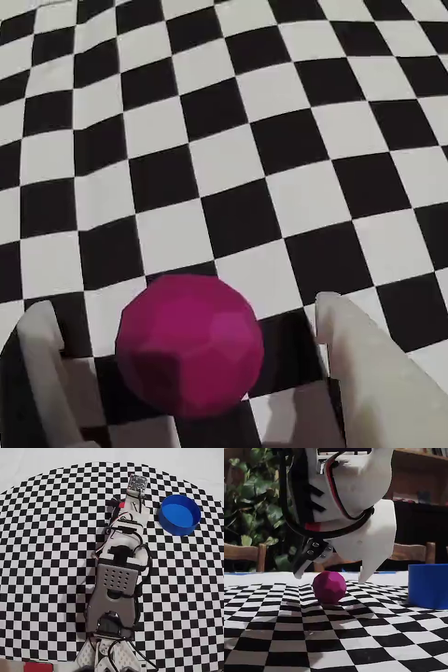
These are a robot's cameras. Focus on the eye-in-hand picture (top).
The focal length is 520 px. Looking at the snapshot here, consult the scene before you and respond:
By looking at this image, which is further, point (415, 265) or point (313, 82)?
point (313, 82)

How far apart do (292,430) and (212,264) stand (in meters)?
0.051

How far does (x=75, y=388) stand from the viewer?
130 millimetres

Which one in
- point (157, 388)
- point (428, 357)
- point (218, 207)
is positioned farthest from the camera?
point (218, 207)

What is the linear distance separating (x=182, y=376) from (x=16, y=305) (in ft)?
0.226

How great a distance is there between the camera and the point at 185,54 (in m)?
0.177

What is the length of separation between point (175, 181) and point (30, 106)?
0.072 meters

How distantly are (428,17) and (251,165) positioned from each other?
0.352 feet

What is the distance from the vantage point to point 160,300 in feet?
0.350

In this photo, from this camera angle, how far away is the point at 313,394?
0.404 feet

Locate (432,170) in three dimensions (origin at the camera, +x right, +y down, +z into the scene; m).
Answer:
(0.065, -0.017, 0.150)

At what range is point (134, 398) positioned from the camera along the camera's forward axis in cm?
12.8

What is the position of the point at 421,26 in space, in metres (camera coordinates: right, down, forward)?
(0.078, -0.081, 0.181)

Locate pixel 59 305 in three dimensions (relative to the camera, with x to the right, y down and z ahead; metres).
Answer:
(-0.049, 0.024, 0.141)

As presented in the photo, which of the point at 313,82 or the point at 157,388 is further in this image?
the point at 313,82

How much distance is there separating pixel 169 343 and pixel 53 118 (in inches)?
4.29

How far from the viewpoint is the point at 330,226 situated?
0.141 metres

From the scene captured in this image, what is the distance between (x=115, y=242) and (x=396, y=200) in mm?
84

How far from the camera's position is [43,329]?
0.369ft

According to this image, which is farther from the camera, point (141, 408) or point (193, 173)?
point (193, 173)

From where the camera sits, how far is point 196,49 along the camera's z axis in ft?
0.579

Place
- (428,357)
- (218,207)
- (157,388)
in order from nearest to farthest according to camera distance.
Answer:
(157,388), (428,357), (218,207)

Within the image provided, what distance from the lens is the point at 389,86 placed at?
16.4 centimetres
